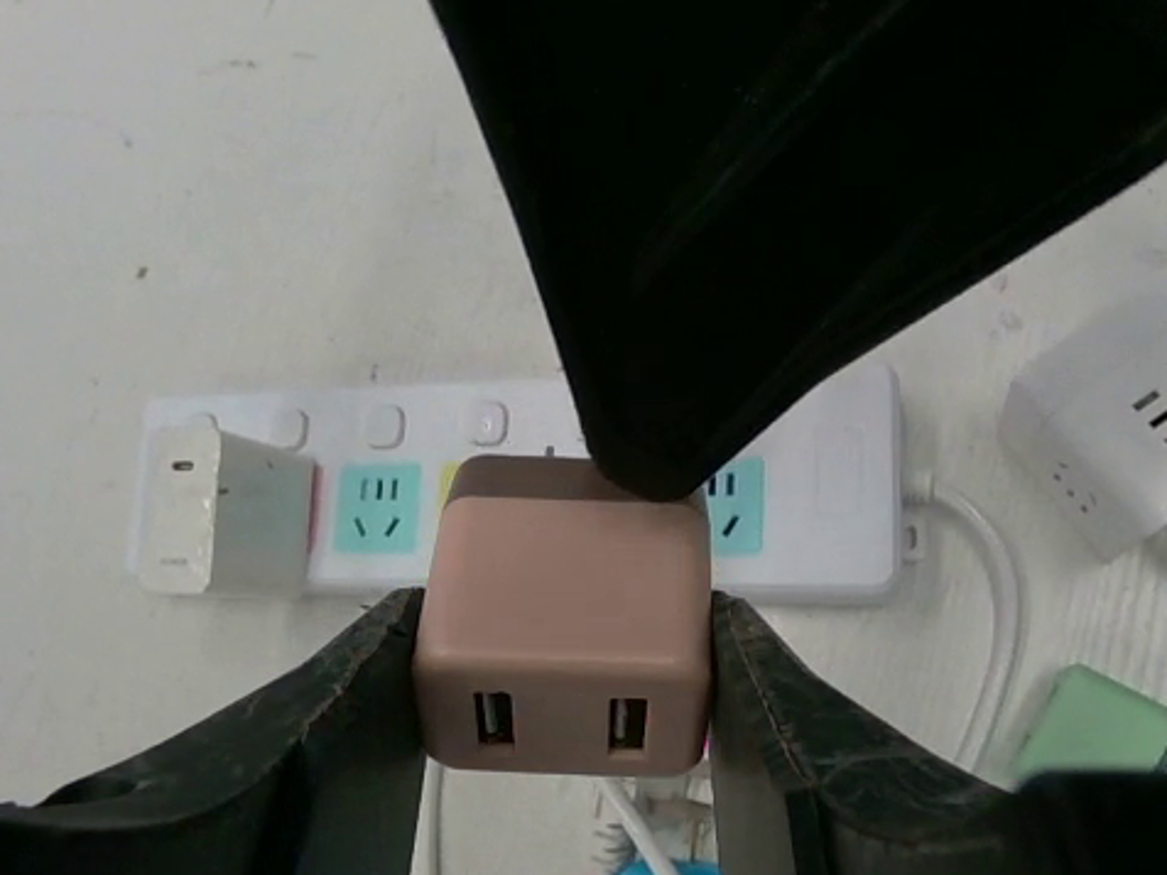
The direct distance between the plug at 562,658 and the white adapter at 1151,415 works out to eight inches.
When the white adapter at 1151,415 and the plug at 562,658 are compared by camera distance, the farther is the white adapter.
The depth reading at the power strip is twelve inches.
